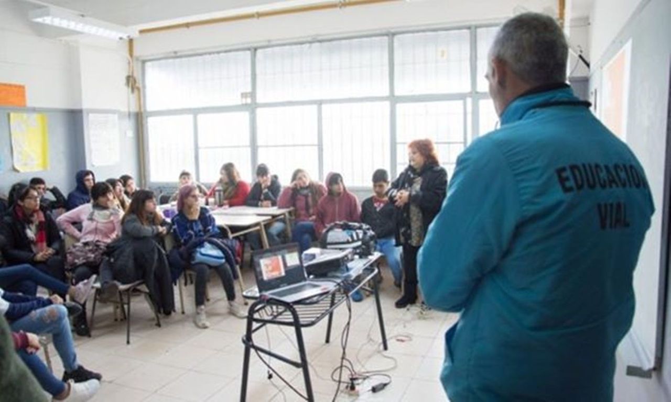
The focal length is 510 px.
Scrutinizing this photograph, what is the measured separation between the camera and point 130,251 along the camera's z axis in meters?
3.88

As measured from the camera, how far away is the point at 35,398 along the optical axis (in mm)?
738

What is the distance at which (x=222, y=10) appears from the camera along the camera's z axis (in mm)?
5672

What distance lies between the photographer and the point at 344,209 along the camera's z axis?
523cm

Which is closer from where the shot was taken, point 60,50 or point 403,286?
point 403,286

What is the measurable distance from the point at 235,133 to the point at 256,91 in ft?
2.36

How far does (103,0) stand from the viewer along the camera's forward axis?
5.77 meters

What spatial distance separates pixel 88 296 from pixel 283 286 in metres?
1.87

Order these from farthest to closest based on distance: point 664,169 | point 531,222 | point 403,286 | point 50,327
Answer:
point 403,286 > point 50,327 > point 664,169 > point 531,222

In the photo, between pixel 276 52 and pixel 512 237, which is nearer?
pixel 512 237

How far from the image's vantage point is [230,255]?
174 inches

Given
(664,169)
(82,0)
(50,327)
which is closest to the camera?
(664,169)

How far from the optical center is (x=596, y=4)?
3.56 m

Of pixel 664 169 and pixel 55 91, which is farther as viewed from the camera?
pixel 55 91

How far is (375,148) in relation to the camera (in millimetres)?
6605

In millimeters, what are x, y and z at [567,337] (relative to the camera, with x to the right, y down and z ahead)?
(436, 256, 957)

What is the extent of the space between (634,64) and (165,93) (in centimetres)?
724

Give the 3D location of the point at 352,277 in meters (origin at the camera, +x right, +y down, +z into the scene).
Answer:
(0.09, 0.42, 2.83)

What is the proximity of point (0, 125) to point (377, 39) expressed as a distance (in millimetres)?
4639

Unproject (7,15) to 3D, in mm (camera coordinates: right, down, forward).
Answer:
(-3955, -2238, 6148)

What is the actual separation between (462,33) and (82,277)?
4.77m

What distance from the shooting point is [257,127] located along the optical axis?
723 centimetres

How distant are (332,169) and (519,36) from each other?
19.3 ft
